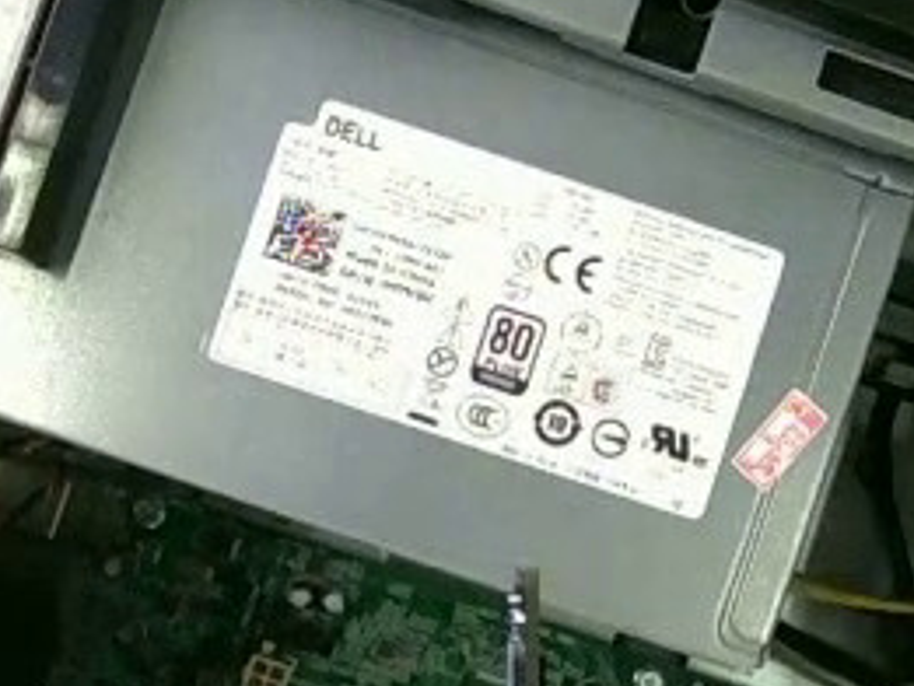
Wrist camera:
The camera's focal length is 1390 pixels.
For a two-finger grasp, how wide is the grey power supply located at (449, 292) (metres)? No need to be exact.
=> Close to 0.08 m.
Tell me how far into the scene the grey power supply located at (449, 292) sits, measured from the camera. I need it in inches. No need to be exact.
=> About 8 in.
